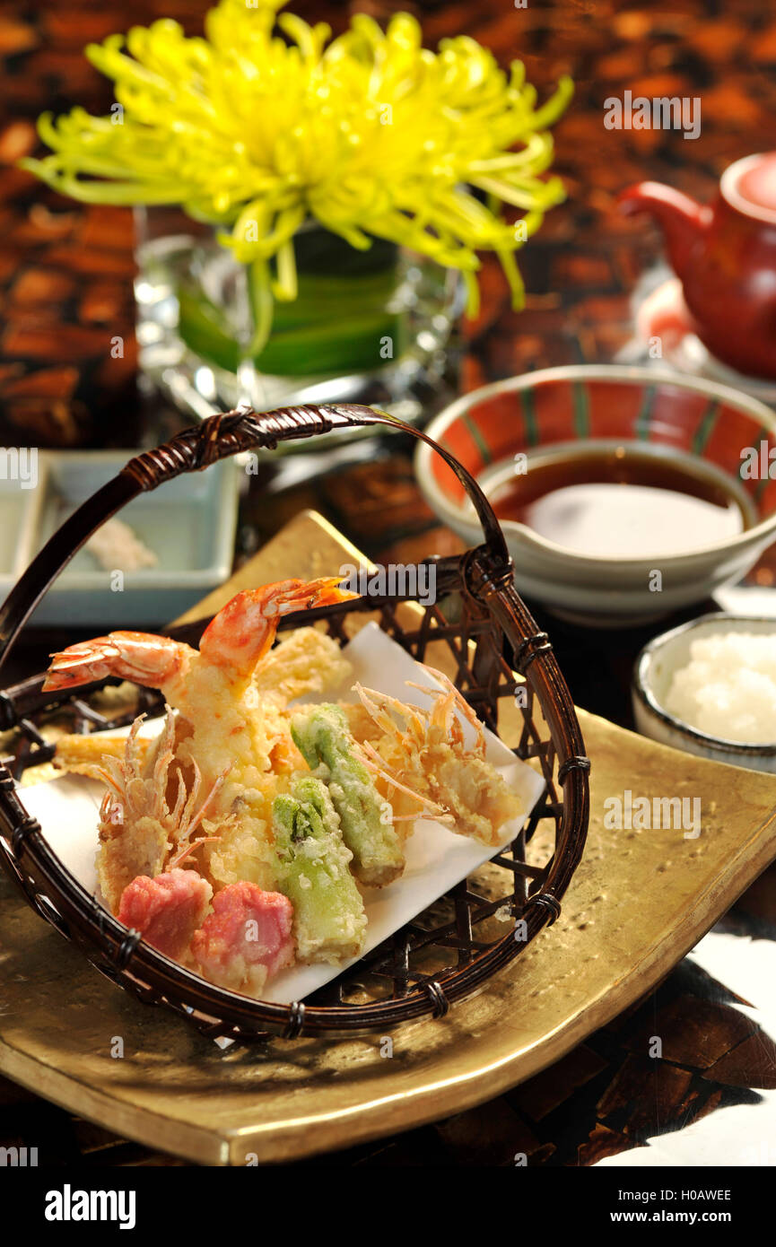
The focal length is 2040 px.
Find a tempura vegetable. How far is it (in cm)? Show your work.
Location: (351, 793)
Opposite edges: (310, 707), (390, 881)
Apparent span = sqrt((390 - 310)**2 + (881 - 707)**2) = 192 px
Actual span ~ 5.3 cm
Depth = focal length * actual span / apparent span = 2040 * 5.3 / 192 = 56.3 cm
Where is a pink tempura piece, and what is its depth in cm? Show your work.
Location: (245, 937)
Opposite edges: (219, 983), (271, 892)
Apparent span = sqrt((271 - 219)**2 + (983 - 892)**2) = 105 px
Actual span ~ 2.8 cm
Depth = focal length * actual span / apparent span = 2040 * 2.8 / 105 = 54.4 cm
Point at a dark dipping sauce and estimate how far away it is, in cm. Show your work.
Location: (622, 501)
Opposite edges: (487, 492), (751, 517)
Apparent span = sqrt((751 - 487)**2 + (517 - 492)**2) = 265 px
Actual span ~ 9.9 cm
Depth = focal length * actual span / apparent span = 2040 * 9.9 / 265 = 76.2 cm
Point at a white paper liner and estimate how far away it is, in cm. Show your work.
Location: (380, 904)
Opposite edges: (47, 837), (542, 792)
Apparent span = sqrt((542 - 47)**2 + (837 - 792)**2) = 497 px
Actual span ~ 14.4 cm
Depth = focal length * actual span / apparent span = 2040 * 14.4 / 497 = 59.1 cm
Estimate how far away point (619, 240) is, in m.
0.971
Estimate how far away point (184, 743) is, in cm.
58.3
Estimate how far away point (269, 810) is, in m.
0.574
